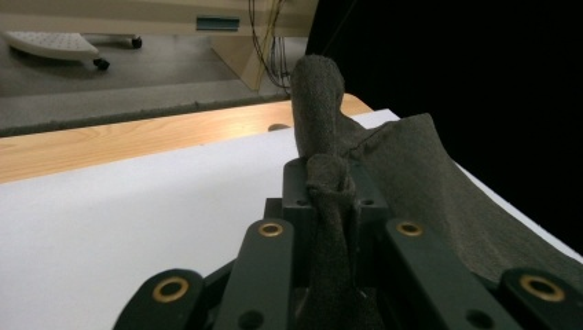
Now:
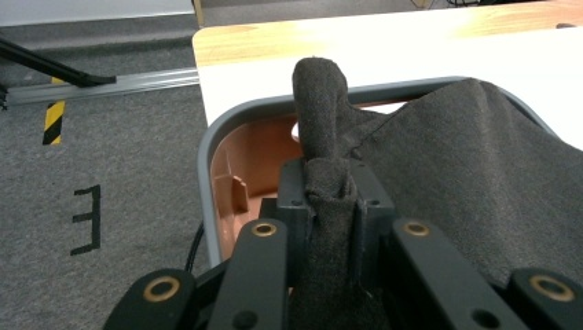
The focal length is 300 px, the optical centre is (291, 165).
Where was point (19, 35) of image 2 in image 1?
out of view
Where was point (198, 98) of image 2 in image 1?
out of view
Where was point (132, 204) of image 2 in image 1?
out of view
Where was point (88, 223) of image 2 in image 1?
out of view
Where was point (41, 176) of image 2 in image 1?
out of view
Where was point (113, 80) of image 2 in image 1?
out of view
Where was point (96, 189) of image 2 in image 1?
out of view
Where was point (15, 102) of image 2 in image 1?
out of view
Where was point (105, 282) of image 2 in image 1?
out of view
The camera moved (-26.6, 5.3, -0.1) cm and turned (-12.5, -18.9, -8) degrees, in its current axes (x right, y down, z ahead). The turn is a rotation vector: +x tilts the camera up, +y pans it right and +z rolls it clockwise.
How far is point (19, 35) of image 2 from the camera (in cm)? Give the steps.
In image 1: out of view, so can't triangulate
Estimated depth ≈ 108.9 cm
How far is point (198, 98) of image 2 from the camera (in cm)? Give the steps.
In image 1: out of view, so can't triangulate
Estimated depth ≈ 112.2 cm
